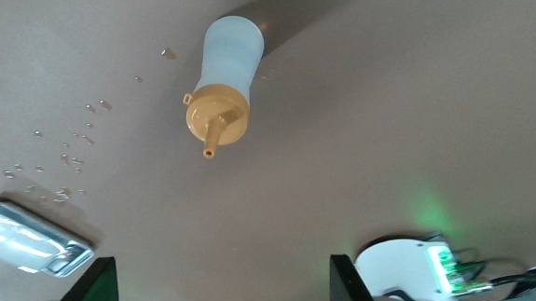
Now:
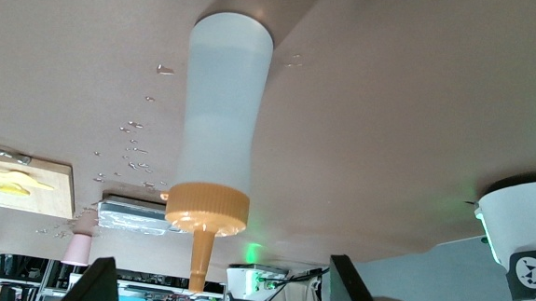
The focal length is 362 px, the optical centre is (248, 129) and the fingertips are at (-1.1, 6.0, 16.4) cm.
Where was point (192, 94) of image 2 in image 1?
[213, 51]
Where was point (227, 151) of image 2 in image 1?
[243, 78]
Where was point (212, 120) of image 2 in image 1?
[230, 61]
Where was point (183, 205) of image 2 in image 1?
[211, 94]
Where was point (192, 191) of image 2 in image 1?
[218, 88]
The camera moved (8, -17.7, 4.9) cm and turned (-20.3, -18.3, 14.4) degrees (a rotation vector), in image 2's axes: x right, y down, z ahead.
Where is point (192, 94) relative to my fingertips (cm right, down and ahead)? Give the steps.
Same point in image 1: (213, 51)
Lens distortion: small
Corrected for the turn = (213, 51) rotated by (20.3, 18.3, -14.4) degrees = (294, -105)
Disparity in y = -105 - 94 = -199 px
Pixels from centre = -105 - 129 = -234 px
Depth = (focal length · move down - pixels from centre · move ahead) / disparity = (362 · (-17.7) - (-234) · 4.9) / (-199) = (-6407.4 - (-1146.6)) / (-199) = -5260.8 / (-199) = 26.4 cm
Right of the camera = (x - centre x) · depth / focal length = (192 - 248) · 26.4 / 362 = -4.1 cm
Down from the camera = (y - centre y) · depth / focal length = (94 - 129) · 26.4 / 362 = -2.6 cm
Offset = (right, down, depth) - fingertips = (-4.1, -2.6, 26.4) - (-1.1, 6.0, 16.4) = (-3.0, -8.6, 10.0) cm
Between the fingers? no
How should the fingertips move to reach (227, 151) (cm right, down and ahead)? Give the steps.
Same point in image 1: (243, 78)
Lens distortion: small
Corrected for the turn = (243, 78) rotated by (20.3, 18.3, -14.4) degrees = (336, -84)
Disparity in y = -84 - 151 = -235 px
Pixels from centre = -84 - 129 = -213 px
Depth = (focal length · move down - pixels from centre · move ahead) / disparity = (362 · (-17.7) - (-213) · 4.9) / (-235) = (-6407.4 - (-1043.7)) / (-235) = -5363.7 / (-235) = 22.8 cm
Right of the camera = (x - centre x) · depth / focal length = (227 - 248) · 22.8 / 362 = -1.3 cm
Down from the camera = (y - centre y) · depth / focal length = (151 - 129) · 22.8 / 362 = 1.4 cm
Offset = (right, down, depth) - fingertips = (-1.3, 1.4, 22.8) - (-1.1, 6.0, 16.4) = (-0.2, -4.6, 6.4) cm
Between the fingers? no
